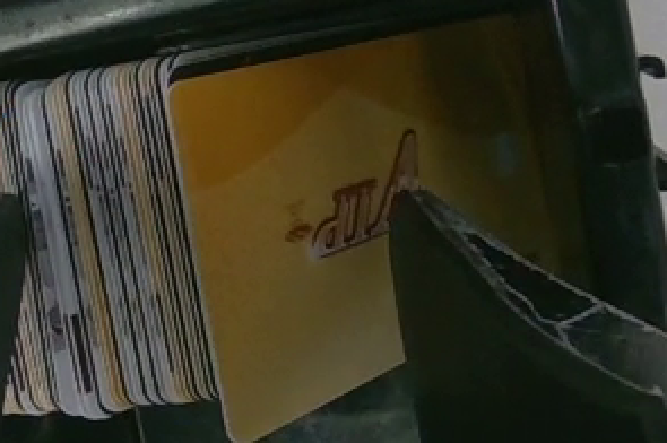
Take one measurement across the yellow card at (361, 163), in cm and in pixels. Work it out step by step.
True size ≈ 4.9 cm
Endpoints: (338, 49), (401, 359)
Size in pixels = √((401 - 338)² + (359 - 49)²) = 316 px
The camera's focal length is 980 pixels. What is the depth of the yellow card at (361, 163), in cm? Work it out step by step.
Distance from the camera = focal length · true size / size in pixels = 980 · 4.9 / 316 = 15.2 cm
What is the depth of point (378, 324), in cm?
14.7
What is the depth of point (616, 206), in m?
0.13
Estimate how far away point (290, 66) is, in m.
0.14
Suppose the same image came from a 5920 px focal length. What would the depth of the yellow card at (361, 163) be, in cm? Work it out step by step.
Distance from the camera = focal length · true size / size in pixels = 5920 · 4.9 / 316 = 91.8 cm
